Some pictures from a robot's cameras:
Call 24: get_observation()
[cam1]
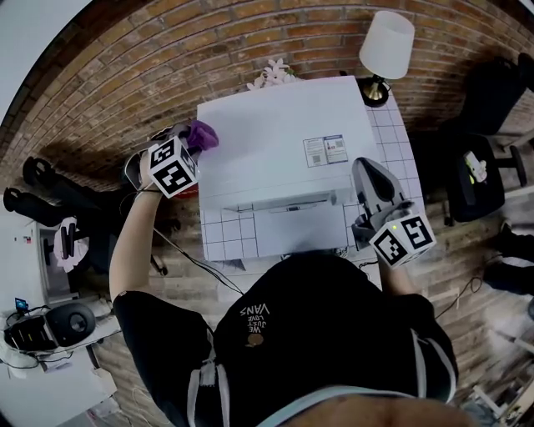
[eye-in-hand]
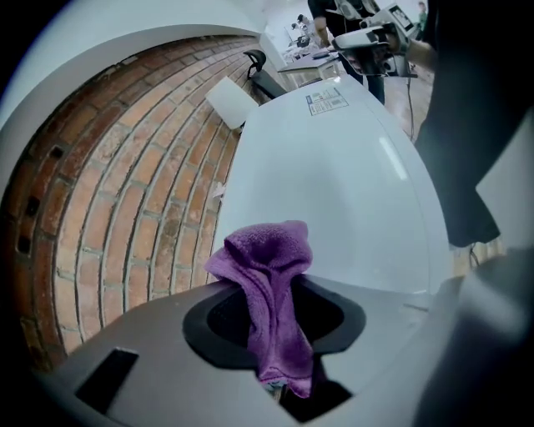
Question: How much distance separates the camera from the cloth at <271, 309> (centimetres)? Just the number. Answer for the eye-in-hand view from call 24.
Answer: 8.3

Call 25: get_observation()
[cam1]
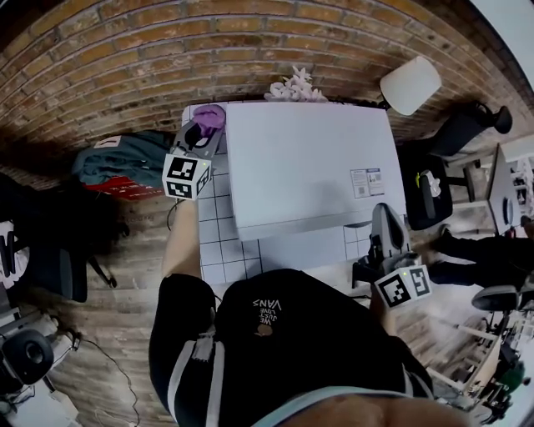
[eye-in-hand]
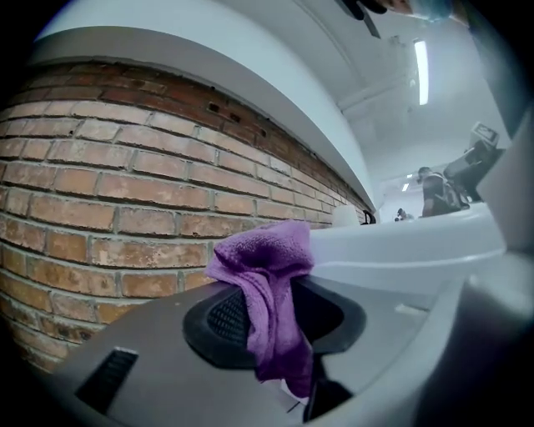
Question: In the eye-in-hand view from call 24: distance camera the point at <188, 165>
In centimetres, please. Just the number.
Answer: 34.8

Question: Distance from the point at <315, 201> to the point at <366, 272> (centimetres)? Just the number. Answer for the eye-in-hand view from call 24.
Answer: 9.1

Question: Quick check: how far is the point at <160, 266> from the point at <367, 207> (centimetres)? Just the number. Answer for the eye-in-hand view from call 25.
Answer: 259.4

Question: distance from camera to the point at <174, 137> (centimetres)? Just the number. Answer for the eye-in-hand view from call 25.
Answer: 22.9

